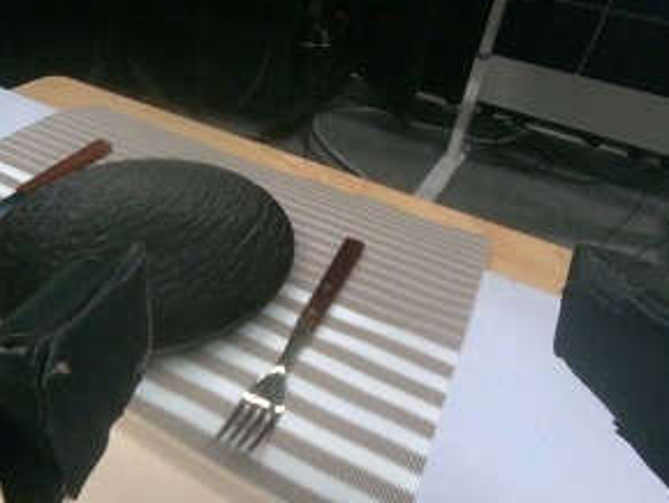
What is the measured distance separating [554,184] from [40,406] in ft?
6.33

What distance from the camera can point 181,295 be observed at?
32.8cm

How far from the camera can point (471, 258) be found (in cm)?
41.7

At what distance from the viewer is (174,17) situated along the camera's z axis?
145.8 centimetres

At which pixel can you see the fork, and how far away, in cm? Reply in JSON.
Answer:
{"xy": [299, 337], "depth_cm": 32.3}

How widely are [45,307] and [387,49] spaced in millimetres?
1890

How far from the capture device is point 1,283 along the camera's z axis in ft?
0.99

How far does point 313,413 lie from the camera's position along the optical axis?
0.29 m

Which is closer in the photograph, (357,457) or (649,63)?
(357,457)

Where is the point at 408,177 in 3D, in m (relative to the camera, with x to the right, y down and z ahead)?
(0.249, -0.252, 1.725)

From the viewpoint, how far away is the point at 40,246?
1.112 feet

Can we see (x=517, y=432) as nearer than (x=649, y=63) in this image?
Yes

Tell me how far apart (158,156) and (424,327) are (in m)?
0.30

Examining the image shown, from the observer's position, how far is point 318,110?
200.7 cm

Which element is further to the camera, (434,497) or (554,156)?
(554,156)

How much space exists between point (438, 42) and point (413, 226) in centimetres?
164.7

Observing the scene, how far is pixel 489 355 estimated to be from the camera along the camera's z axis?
337 millimetres

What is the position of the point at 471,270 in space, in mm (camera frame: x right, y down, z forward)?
(106, 14, 402)
